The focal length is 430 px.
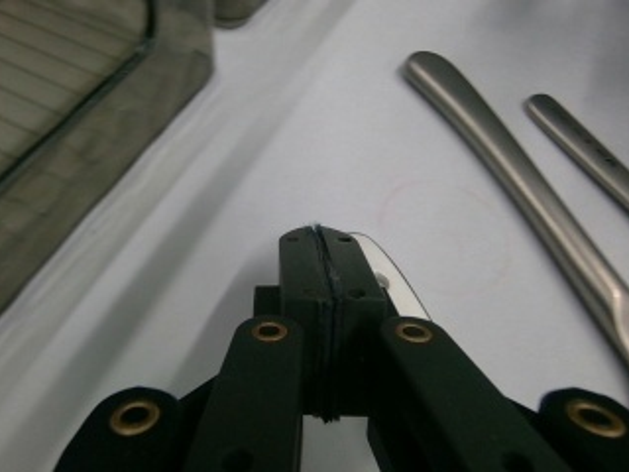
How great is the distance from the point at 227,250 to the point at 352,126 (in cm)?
6.3

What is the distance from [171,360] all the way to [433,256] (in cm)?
7.7

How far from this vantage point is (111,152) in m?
0.111

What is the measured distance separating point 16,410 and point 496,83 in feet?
0.603

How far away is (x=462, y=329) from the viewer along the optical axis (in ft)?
0.380

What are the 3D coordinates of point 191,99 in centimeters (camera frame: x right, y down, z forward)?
(-4.2, -4.6, 14.1)

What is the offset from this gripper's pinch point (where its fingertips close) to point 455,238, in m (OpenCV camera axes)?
(0.042, -0.007, 0.016)

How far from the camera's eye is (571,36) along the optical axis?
0.621 ft

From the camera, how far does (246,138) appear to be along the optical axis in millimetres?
138

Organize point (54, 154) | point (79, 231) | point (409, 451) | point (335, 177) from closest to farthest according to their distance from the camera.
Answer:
1. point (409, 451)
2. point (54, 154)
3. point (79, 231)
4. point (335, 177)

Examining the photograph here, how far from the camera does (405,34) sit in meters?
0.176

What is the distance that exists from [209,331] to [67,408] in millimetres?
36

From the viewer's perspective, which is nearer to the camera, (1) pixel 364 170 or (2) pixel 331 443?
(2) pixel 331 443

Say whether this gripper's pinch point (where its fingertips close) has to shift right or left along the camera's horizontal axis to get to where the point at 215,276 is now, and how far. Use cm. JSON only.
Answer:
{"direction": "left", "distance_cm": 2.6}

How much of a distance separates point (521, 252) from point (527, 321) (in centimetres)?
2.2

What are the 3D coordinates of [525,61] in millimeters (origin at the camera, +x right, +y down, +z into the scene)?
(84, -69, 177)

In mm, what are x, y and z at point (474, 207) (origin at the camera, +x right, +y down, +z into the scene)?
(49, -9, 137)

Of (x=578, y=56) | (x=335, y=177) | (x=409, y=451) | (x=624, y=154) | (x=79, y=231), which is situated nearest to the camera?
(x=409, y=451)

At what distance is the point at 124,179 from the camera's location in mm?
123

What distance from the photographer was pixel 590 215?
0.142m

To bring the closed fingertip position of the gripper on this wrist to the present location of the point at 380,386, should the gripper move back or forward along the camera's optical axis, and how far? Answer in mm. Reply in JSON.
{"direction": "back", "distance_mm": 43}

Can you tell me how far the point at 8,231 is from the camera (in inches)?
3.46

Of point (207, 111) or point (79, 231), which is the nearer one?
point (79, 231)

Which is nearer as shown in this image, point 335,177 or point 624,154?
point 335,177

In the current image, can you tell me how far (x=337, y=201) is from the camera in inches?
5.14

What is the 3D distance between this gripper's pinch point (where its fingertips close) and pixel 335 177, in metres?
0.034

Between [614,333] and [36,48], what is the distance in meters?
0.204
